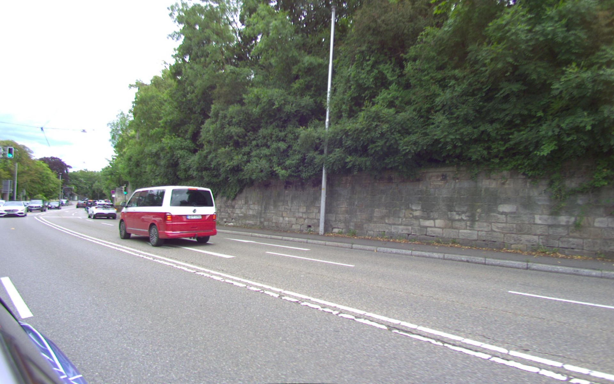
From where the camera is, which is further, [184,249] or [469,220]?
[184,249]

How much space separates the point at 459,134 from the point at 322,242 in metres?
6.13

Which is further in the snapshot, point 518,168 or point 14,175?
point 14,175

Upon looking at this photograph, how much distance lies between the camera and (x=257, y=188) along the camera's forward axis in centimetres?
1719

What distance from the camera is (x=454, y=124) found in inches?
360

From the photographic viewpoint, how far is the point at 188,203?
29.9 feet

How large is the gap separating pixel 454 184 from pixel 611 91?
428 cm

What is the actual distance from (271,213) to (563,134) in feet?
38.7

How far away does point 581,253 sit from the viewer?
8.09m

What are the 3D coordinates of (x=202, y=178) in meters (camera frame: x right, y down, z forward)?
(-6.36, -0.81, 20.44)

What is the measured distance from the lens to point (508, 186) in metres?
9.29

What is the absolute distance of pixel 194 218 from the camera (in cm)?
921

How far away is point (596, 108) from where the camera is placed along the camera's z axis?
7.33 metres

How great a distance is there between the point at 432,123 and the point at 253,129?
902cm

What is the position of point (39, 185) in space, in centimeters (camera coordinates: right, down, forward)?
(-5741, -112, 6969)

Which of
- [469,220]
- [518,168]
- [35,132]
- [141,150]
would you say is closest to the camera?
[518,168]

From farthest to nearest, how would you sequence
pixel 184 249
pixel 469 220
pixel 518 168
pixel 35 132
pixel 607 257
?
pixel 35 132 → pixel 184 249 → pixel 469 220 → pixel 518 168 → pixel 607 257

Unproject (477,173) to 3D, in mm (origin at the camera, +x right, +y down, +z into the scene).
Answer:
(5252, -514, 9570)

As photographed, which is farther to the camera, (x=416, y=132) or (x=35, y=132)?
(x=35, y=132)

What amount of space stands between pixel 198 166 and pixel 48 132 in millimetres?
22195

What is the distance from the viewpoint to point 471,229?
9828 mm

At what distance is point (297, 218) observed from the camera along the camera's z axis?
1481cm

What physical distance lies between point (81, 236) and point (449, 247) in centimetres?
1633
